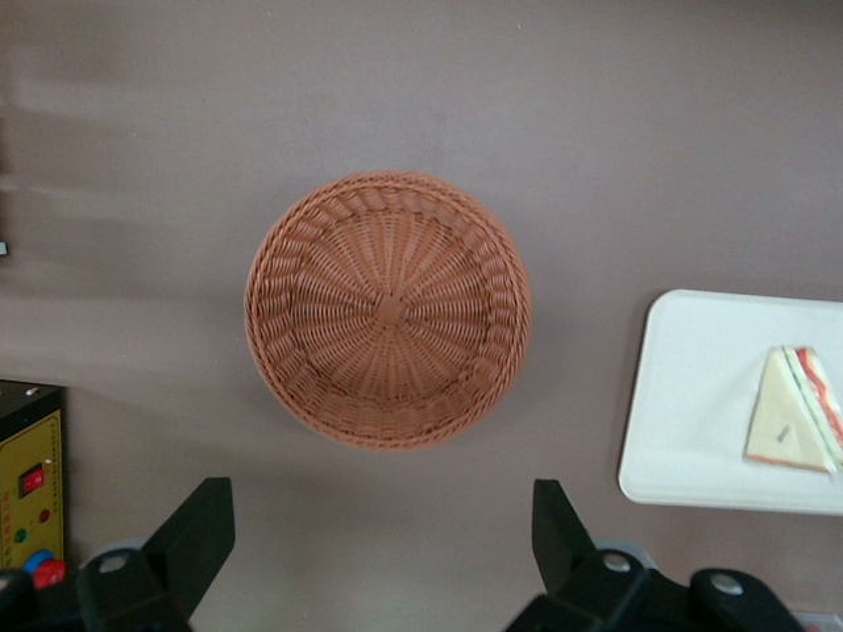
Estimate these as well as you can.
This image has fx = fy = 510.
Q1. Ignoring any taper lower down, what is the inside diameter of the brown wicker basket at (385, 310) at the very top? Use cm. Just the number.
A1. 27

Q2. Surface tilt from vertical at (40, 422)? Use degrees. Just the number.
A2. 1

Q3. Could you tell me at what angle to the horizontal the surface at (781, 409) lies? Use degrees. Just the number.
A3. 86

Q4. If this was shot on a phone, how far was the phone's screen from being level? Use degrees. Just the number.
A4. 12

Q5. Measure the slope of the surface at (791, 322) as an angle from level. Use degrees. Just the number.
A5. 0

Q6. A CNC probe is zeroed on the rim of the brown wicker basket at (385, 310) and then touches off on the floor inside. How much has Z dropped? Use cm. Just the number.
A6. 5

